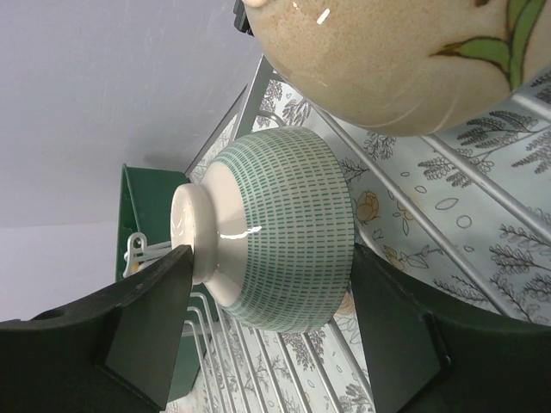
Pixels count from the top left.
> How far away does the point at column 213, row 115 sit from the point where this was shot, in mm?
401 millimetres
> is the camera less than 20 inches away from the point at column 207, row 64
yep
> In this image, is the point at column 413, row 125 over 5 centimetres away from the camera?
yep
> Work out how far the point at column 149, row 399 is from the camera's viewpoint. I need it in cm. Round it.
10 centimetres
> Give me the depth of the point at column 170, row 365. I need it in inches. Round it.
5 inches
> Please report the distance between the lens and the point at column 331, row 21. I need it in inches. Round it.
3 inches
